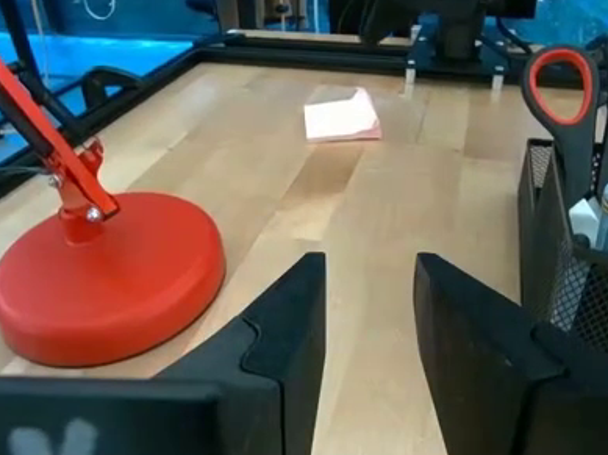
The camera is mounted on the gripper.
Prompt: From the camera's view, to sweep the scissors near x=574, y=130 away from the gripper, do you sweep to the left?
Response: no

Prompt: Is the scissors near x=574, y=130 lost if only the left half of the frame is kept?
Response: yes

Prompt: For someone looking through this camera's viewfinder, is the red desk lamp near x=108, y=277 on their right or left?
Response: left

Prompt: If the goal is to get the red desk lamp near x=108, y=277 farther from the photo's vertical midline, should I tap its right or left side?
Response: right

